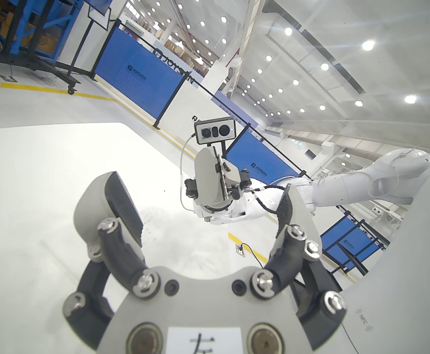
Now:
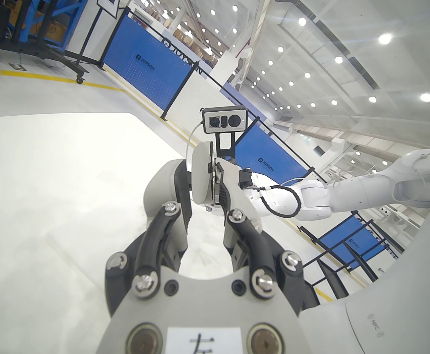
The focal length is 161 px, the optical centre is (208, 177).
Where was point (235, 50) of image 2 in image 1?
[225, 59]
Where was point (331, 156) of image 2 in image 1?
[322, 159]
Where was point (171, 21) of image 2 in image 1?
[162, 33]
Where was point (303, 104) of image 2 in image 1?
[292, 109]
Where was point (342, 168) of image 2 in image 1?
[334, 170]
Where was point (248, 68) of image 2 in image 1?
[238, 77]
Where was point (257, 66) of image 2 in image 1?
[247, 74]
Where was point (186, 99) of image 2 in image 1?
[179, 107]
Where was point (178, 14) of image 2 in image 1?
[168, 26]
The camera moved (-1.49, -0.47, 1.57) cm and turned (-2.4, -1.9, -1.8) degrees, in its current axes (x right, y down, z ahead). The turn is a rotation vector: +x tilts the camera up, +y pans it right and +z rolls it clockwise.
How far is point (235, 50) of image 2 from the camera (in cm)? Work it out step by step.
In image 1: (225, 59)
Lens distortion: too large to triangulate
Estimated depth ~ 478.2 cm
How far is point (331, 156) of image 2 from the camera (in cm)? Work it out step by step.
In image 1: (322, 159)
Lens distortion: small
With the camera's turn undone = (322, 159) rotated by (2.4, 1.9, 1.8) degrees = (331, 155)
Shift in y = 155 - 156 = -1 px, too small to triangulate
Estimated depth ~ 573.3 cm
